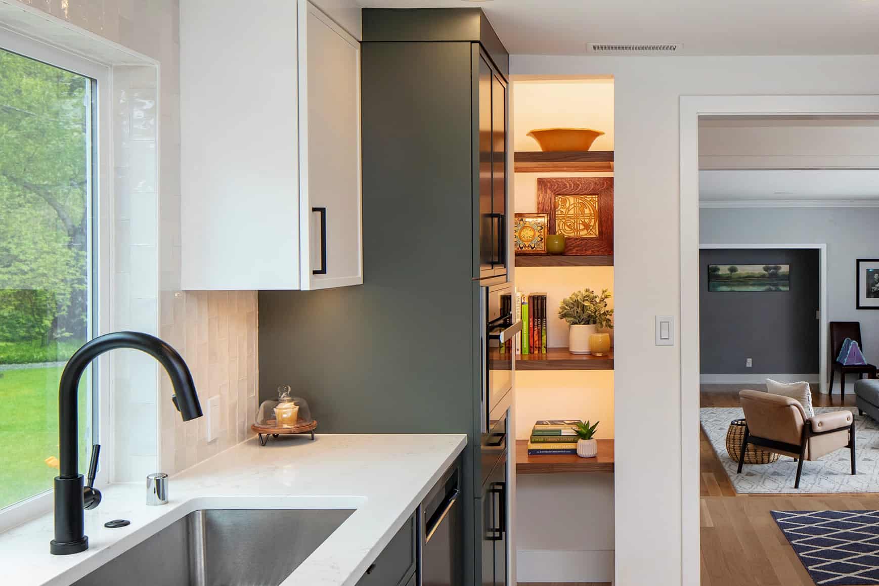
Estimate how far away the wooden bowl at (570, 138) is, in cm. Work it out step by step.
Opposite edges: (527, 133), (604, 133)
Actual size ≈ 33.4 cm
Size in the image = 604 - 527 = 77 px
Focal length ≈ 770 px
Distance = focal length × actual size / size in the image = 770 × 33.4 / 77 = 334.0 cm
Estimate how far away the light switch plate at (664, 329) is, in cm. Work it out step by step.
Opposite edges: (664, 316), (664, 345)
Actual size ≈ 11.9 cm
Size in the image = 345 - 316 = 29 px
Distance = focal length × actual size / size in the image = 770 × 11.9 / 29 = 316.0 cm
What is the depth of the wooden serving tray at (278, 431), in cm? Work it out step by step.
Opposite edges: (251, 430), (316, 427)
Actual size ≈ 18.7 cm
Size in the image = √((316 - 251)² + (430 - 427)²) = 65 px
Distance = focal length × actual size / size in the image = 770 × 18.7 / 65 = 221.5 cm
